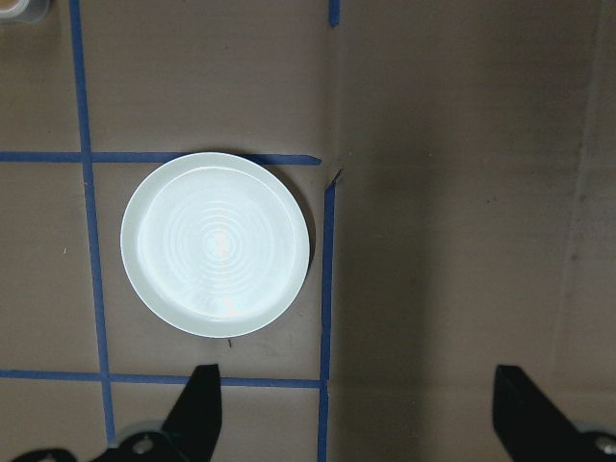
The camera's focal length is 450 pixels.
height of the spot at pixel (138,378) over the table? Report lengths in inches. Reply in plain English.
It's 0.0 in up.
